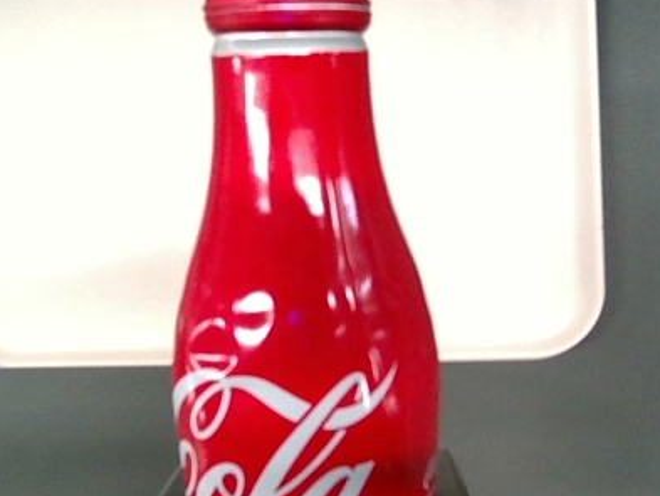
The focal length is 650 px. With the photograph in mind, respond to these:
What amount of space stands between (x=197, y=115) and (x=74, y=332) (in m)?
0.152

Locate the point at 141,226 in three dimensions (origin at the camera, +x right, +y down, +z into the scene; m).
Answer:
(-0.104, -0.012, 0.363)

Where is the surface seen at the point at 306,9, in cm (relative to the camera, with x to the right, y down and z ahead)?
(-0.3, -3.5, 9.6)

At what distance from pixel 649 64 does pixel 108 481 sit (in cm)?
38.1

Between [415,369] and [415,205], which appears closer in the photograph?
[415,369]

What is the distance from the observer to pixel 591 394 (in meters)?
0.324

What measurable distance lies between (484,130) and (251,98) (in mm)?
231

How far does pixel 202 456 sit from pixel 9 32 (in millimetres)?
333

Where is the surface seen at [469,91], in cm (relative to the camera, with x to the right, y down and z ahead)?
(6.7, -7.5, 30.9)

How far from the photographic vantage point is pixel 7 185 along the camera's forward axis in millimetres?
380

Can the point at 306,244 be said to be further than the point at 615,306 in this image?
No

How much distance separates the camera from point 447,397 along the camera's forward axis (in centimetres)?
34.1

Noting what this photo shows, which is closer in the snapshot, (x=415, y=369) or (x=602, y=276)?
(x=415, y=369)

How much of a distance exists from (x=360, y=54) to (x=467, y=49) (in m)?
0.221

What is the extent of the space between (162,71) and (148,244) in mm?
94

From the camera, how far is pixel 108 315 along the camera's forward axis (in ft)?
1.248

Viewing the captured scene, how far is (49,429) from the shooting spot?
1.337 ft

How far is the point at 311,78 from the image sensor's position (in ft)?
0.319

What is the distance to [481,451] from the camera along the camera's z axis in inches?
13.49

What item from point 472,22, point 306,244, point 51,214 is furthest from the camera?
point 51,214

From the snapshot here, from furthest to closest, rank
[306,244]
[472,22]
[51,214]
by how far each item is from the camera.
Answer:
[51,214] → [472,22] → [306,244]

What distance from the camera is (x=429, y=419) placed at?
0.113 metres

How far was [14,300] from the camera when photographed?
0.395m
